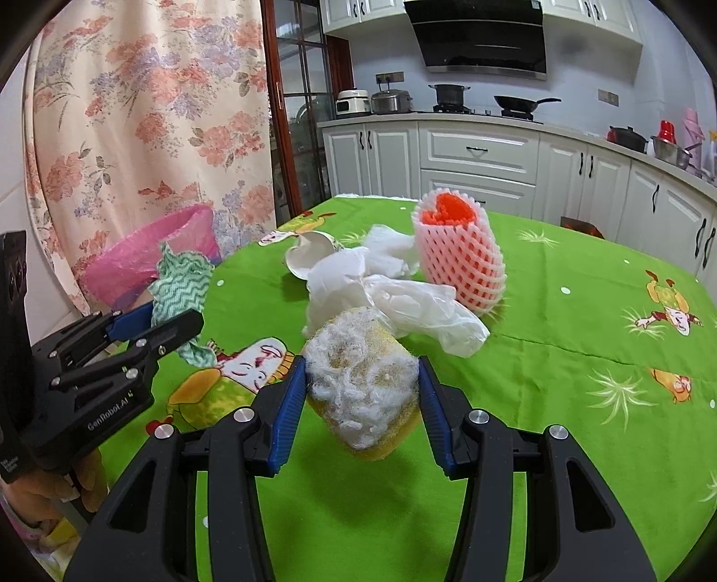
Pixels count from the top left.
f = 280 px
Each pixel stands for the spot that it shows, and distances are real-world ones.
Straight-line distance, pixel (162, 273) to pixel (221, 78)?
That's roughly 26.7 inches.

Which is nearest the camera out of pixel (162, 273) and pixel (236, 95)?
Pixel (162, 273) is the nearer one.

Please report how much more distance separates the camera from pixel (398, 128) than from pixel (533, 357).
My estimate is 53.4 inches.

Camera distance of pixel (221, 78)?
The camera is 19.6 inches from pixel (221, 78).

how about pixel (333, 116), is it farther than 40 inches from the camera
Yes

